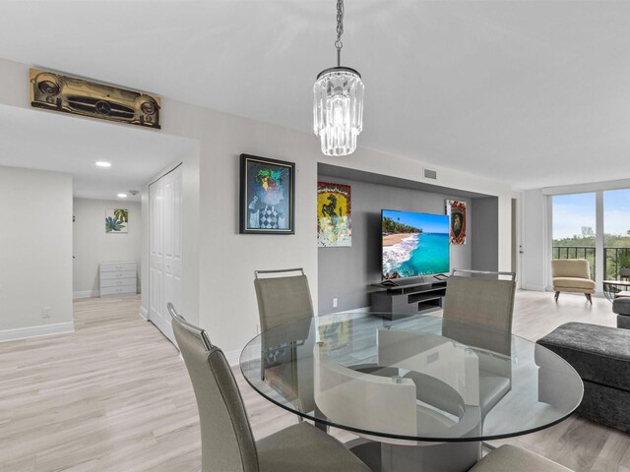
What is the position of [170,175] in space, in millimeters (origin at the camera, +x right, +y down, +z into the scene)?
(-1715, -720, 3809)

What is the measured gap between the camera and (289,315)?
2303 mm

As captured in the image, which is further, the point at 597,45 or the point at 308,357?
the point at 597,45

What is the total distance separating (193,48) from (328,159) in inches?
78.0

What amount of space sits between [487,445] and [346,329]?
1.03 m

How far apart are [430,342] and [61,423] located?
2.40 meters

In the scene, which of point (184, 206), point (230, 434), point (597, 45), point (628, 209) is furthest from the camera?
point (628, 209)

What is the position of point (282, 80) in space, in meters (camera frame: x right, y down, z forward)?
(-0.25, -1.17, 2.41)

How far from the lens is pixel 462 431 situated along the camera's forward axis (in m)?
1.00

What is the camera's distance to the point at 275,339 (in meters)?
1.90

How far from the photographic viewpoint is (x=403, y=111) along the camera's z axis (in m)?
3.02

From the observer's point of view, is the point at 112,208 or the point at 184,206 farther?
the point at 112,208

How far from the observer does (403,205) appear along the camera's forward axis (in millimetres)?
5492

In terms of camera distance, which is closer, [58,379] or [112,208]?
[58,379]

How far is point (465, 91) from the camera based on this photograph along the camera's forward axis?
2615 mm

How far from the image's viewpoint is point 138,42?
6.41 ft

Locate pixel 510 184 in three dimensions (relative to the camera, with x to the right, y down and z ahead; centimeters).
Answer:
(420, -111, 689)

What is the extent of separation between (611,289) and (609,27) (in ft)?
21.5

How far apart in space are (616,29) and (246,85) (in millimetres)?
2342

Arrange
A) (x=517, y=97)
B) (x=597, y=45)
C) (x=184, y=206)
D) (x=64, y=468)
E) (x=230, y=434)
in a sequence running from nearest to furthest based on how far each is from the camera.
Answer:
(x=230, y=434) → (x=64, y=468) → (x=597, y=45) → (x=517, y=97) → (x=184, y=206)

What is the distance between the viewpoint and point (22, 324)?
3902 millimetres

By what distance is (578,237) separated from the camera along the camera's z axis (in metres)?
6.90

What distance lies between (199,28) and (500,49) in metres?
1.84
